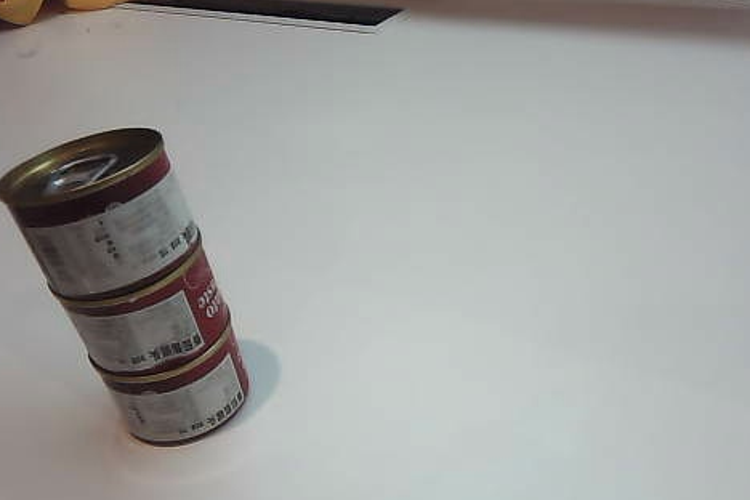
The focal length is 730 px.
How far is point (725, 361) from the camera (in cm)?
28.5
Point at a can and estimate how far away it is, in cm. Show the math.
Pixel: (98, 205)
Edge pixels: (29, 244), (176, 185)
Size in pixels = √((176 − 29)² + (244 − 185)²) = 158 px
Actual size ≈ 4.8 cm
Depth = focal length × actual size ÷ size in pixels = 730 × 4.8 ÷ 158 = 22.2 cm
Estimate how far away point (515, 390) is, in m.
0.286
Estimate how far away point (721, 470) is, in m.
0.246
